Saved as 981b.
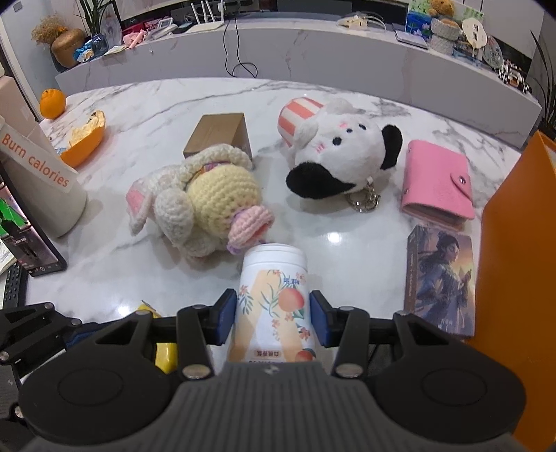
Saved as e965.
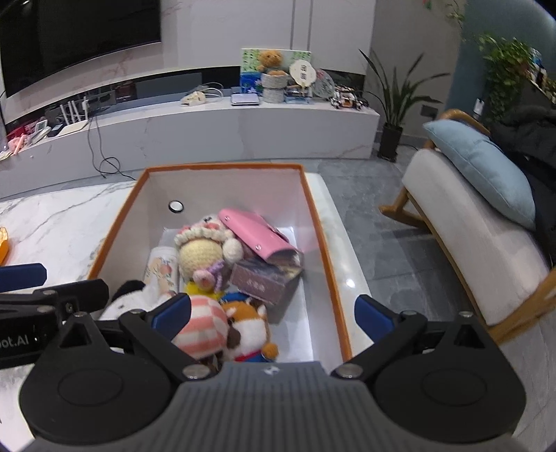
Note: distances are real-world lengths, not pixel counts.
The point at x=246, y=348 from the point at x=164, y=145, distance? 1295 millimeters
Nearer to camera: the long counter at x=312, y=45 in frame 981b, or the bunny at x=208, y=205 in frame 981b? the bunny
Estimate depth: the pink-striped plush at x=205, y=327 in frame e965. 181 millimeters
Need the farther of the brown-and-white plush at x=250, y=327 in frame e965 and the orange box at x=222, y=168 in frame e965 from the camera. the orange box
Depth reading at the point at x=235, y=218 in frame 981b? 165 millimeters
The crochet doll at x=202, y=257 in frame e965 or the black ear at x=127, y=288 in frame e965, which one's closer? the black ear
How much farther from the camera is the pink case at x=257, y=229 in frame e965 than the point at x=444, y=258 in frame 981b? 150 millimeters
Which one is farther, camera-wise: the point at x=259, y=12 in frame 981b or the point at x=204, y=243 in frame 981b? the point at x=259, y=12 in frame 981b
